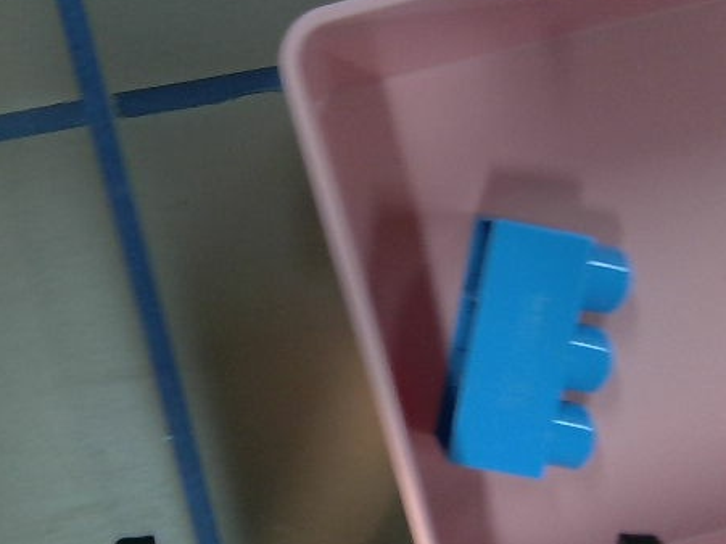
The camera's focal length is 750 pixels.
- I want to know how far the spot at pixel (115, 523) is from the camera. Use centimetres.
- 31.1 cm.
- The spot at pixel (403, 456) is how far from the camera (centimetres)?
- 21.4 cm.
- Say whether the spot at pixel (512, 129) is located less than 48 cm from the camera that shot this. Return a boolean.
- True
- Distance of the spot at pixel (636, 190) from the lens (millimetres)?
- 308 mm.
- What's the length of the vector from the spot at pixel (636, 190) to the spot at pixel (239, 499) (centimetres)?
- 20.9 cm.
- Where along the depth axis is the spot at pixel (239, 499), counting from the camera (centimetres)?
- 31.4 cm.
